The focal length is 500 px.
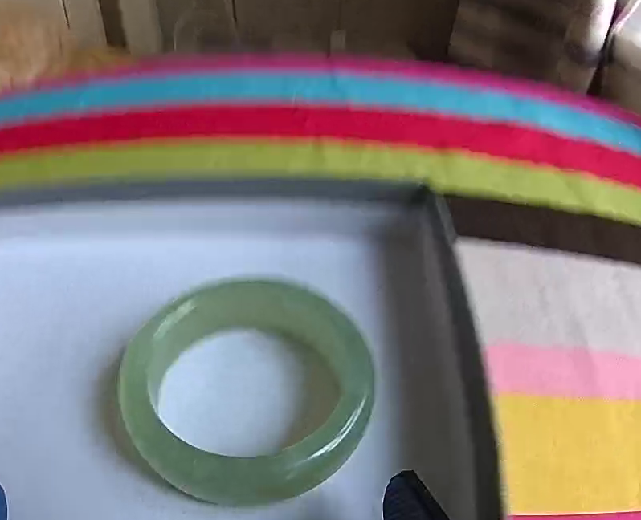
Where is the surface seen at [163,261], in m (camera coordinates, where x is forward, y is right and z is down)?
(0.203, -0.066, 0.000)

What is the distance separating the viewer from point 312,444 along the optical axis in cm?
12.4

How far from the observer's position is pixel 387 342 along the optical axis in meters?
0.177

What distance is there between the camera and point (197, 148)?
0.958 feet

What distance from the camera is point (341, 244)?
215 mm

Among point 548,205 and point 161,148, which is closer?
point 548,205

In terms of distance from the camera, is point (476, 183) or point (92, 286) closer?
point (92, 286)

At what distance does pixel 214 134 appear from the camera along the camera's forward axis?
1.007 ft

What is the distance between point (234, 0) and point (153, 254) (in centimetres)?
95.3

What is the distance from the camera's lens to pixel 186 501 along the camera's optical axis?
0.415 ft

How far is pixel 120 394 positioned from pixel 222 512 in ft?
0.155

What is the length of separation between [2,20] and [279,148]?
96.0 cm

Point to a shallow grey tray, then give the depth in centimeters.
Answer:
(454,300), 16.3 centimeters

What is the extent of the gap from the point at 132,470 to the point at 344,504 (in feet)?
0.213

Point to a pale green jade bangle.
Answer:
(247, 392)

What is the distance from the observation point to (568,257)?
23.3 cm

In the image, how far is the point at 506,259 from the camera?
225 millimetres

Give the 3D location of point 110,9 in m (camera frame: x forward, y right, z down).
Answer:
(0.941, -0.421, -0.585)

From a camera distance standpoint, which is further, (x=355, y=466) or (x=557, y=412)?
(x=557, y=412)
